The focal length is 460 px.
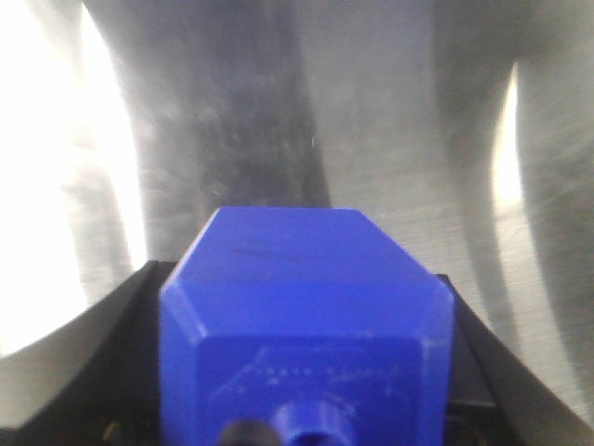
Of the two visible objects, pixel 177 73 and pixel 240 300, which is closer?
pixel 240 300

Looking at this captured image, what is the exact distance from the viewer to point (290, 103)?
0.258 meters

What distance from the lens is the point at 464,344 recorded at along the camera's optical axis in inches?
3.24

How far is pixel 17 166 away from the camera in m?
0.240

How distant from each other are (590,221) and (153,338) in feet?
0.909

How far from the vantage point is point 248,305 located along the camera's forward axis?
0.219 feet

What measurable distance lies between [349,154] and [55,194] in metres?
0.158

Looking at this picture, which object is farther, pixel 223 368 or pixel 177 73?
pixel 177 73

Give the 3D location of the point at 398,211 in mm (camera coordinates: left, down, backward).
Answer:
(-64, 6, -258)

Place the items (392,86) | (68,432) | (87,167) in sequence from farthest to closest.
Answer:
(392,86) > (87,167) > (68,432)

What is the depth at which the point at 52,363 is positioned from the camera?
0.069 m

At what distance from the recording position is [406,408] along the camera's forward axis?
64mm

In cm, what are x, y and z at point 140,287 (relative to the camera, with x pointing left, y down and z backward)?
(3.0, 1.8, -9.7)

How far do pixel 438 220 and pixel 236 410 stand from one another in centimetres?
21.8

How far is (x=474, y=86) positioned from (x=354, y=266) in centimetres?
22.9

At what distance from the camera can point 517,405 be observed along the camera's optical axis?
0.067 metres

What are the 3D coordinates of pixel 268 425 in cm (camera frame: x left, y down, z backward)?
(0.2, 3.1, -6.4)

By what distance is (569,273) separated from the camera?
26.6 cm

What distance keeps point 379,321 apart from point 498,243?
0.226 meters

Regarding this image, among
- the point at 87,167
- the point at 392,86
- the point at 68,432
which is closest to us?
the point at 68,432

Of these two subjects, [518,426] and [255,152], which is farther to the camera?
[255,152]

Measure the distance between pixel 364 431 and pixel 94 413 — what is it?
38 mm

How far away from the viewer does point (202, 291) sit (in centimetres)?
6.9
